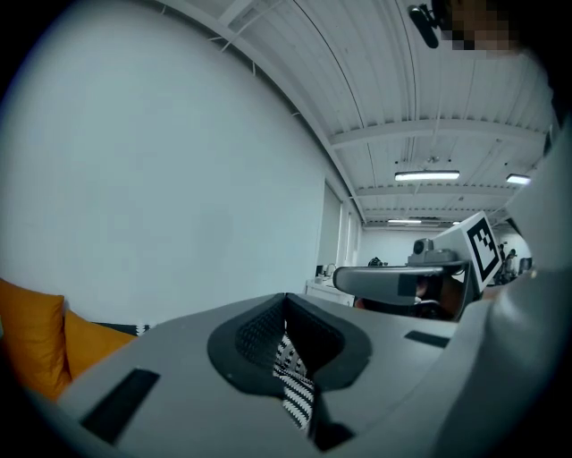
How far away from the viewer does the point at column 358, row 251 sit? About 5.071 m.
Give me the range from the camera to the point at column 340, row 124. About 1.534 m.
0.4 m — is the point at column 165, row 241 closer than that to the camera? No.
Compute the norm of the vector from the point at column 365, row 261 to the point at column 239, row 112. About 5.980 m.
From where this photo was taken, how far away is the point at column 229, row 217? About 0.825 m.
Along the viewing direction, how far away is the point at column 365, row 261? About 4.964 m.
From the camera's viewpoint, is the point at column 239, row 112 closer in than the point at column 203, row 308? No.
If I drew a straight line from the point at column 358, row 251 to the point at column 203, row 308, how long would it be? About 5.660 m.
